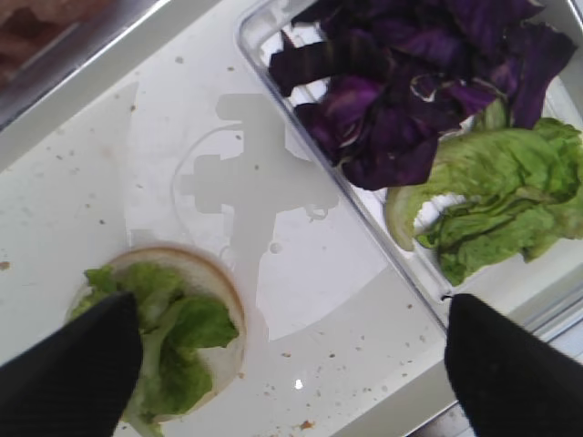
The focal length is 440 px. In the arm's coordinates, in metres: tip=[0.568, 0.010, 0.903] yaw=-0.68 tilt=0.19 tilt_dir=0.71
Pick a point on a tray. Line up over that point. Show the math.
Tray: pixel (513, 282)
Spot straight below the gripper: (283, 222)
Offset right in the picture ≈ 0.133 m
Offset up in the picture ≈ -0.037 m
Picture right, in the arm's axes = (cos(yaw), sin(yaw)) = (cos(-0.68), sin(-0.68)) = (0.778, -0.629)
Picture up, in the arm's axes = (-sin(yaw), cos(yaw)) = (0.629, 0.778)
Move = offset right × picture right + offset up × picture up = 0.133 × (0.778, -0.629) + (-0.037) × (0.629, 0.778) = (0.080, -0.112) m
Target = tip + move = (0.568, 0.010) + (0.080, -0.112) = (0.648, -0.102) m
Distance to move = √(0.080² + (-0.112)²) = 0.138 m
Lined up before moving (within 0.02 m)? 0.138 ≥ 0.02, so no
